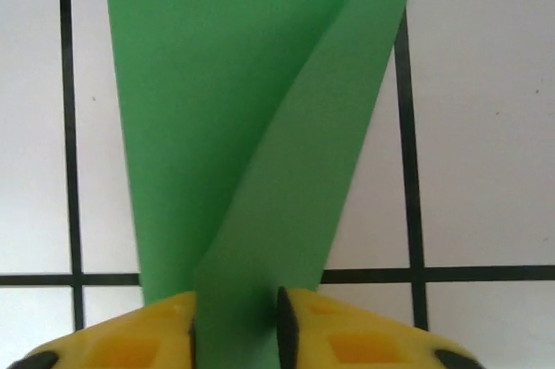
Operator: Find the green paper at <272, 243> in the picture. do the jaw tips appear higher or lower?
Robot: lower
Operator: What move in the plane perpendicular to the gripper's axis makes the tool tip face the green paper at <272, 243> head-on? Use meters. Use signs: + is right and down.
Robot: (0.007, -0.010)
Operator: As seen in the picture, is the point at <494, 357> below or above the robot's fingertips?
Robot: below
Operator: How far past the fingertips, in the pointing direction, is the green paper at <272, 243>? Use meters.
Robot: 0.013
